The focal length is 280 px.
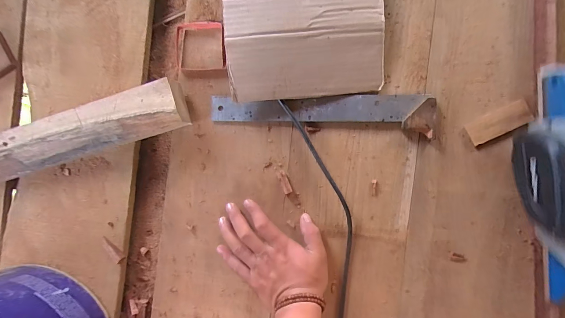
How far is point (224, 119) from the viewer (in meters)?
0.401

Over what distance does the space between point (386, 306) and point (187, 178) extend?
12.98 inches

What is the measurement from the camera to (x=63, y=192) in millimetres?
417

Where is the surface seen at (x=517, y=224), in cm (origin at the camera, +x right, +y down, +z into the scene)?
(30.5, 8.5, 36.5)

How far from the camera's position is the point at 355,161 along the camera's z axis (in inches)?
15.35

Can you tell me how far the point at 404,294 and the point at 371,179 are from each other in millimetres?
162

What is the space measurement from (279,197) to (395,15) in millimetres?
295

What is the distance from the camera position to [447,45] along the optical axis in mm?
376

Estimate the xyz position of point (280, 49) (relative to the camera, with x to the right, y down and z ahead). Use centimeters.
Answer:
(-0.2, -14.3, 36.7)

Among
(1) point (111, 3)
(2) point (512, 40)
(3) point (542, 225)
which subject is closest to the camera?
(3) point (542, 225)

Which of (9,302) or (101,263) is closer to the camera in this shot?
(9,302)

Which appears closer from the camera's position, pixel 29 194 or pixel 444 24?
pixel 444 24

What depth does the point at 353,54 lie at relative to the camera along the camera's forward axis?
0.366 metres

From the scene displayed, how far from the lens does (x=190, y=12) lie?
40.9 cm

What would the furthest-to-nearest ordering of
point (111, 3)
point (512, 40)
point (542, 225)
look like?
point (111, 3) > point (512, 40) > point (542, 225)

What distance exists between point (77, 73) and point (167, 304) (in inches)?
14.36

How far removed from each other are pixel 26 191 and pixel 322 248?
0.441m

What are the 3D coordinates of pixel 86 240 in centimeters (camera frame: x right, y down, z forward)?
(-28.7, 11.9, 41.2)

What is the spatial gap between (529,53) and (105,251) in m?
0.634

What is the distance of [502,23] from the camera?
36.9 centimetres

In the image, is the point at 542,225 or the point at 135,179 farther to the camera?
the point at 135,179

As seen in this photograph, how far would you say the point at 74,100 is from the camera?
41.3 cm

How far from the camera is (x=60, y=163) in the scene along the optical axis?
1.337 feet
